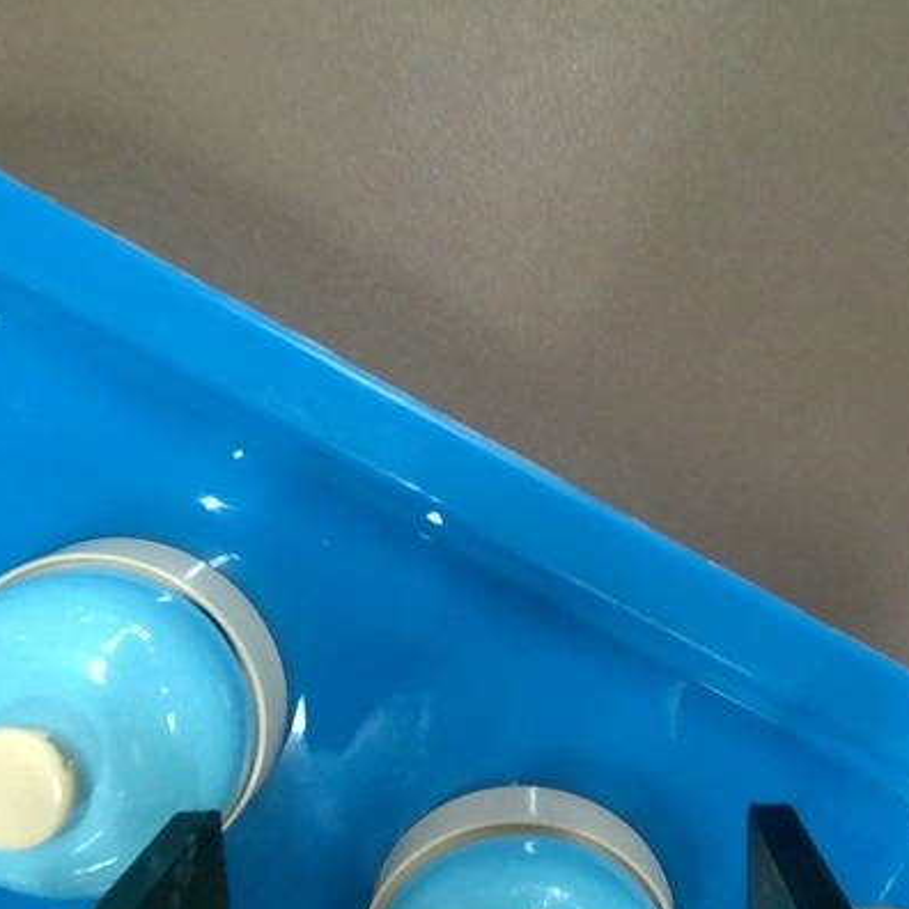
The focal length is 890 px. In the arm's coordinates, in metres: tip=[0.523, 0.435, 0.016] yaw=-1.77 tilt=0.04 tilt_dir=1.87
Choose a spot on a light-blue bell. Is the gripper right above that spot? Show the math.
Light-blue bell: pixel (104, 696)
Going straight down, the gripper lands at: (494, 776)
Error right in the picture ≈ -0.061 m
Error up in the picture ≈ 0.030 m
Picture right, in the arm's axes = (cos(yaw), sin(yaw)) = (cos(-1.77), sin(-1.77)) = (-0.198, -0.980)
Picture up, in the arm's axes = (-sin(yaw), cos(yaw)) = (0.980, -0.198)
Move = error right × picture right + error up × picture up = -0.061 × (-0.198, -0.980) + 0.030 × (0.980, -0.198) = (0.041, 0.054) m
Goal = tip + move = (0.523, 0.435) + (0.041, 0.054) = (0.564, 0.489) m
Length of the move = √(0.041² + 0.054²) = 0.068 m
Lined up (within 0.02 m)? 0.068 ≥ 0.02, so no
